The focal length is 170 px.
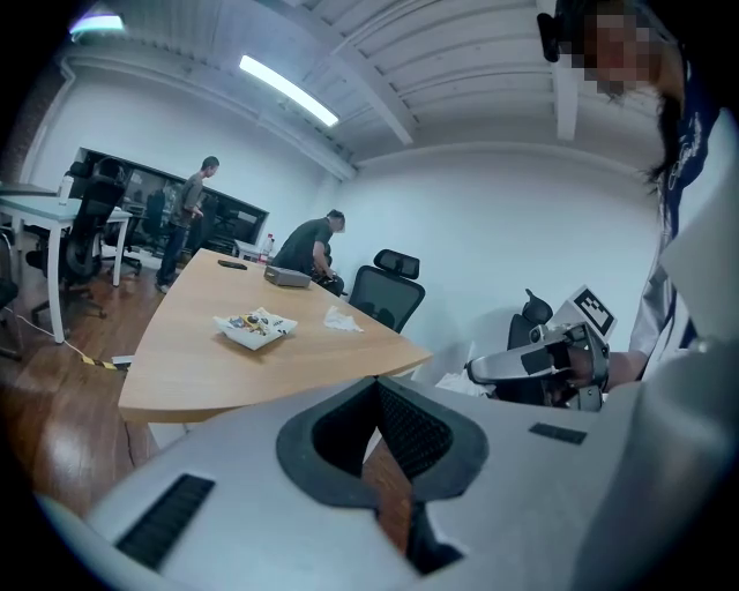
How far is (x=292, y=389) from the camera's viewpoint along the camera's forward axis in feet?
0.79

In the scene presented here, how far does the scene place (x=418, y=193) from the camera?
70.24 inches

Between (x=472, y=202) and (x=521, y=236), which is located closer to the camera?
(x=521, y=236)

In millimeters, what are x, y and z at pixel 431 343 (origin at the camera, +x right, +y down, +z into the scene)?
(523, 446, 1466)

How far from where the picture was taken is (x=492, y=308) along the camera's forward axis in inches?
47.49

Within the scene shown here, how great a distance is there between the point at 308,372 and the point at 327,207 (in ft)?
10.03

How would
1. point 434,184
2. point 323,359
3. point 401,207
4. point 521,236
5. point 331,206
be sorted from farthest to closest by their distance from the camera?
point 331,206 → point 401,207 → point 434,184 → point 521,236 → point 323,359

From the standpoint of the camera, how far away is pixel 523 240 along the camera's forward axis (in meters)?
1.10

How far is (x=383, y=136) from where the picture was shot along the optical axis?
2127 millimetres

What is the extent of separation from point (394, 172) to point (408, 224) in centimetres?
90.3

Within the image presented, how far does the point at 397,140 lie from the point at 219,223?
3078 millimetres

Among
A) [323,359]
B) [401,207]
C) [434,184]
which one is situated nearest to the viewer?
[323,359]

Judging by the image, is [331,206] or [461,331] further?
[331,206]

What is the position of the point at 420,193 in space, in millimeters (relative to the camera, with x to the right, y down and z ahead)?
(548, -1123, 1769)

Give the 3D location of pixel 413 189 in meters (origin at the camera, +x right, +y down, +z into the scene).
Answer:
(0.487, -1.205, 1.831)

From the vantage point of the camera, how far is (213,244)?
2.28 m

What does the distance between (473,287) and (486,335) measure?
1.299 feet

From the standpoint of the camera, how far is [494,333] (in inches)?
45.80

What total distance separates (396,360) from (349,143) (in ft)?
11.52

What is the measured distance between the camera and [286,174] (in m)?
2.49

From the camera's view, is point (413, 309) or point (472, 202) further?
point (472, 202)

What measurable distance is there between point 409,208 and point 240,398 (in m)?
2.08

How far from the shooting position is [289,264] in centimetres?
143.1
